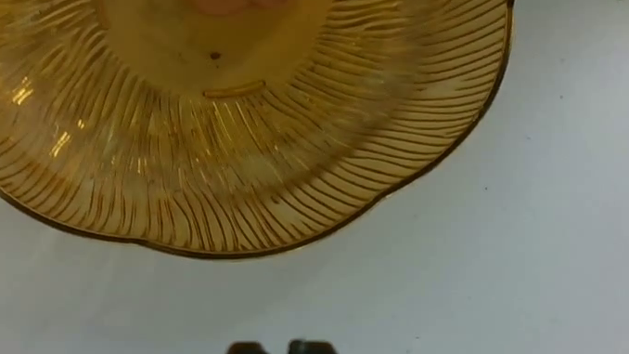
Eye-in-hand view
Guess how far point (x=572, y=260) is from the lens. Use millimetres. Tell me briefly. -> 350 mm.
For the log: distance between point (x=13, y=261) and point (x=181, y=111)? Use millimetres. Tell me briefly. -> About 92 mm.
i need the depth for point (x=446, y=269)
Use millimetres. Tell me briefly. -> 345 mm from the camera.
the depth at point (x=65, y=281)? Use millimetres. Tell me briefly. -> 335 mm.
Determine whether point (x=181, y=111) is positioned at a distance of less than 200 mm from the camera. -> No
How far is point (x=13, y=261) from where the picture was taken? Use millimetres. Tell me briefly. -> Maybe 335 mm.
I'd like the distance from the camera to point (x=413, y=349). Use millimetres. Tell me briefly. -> 339 mm or so.
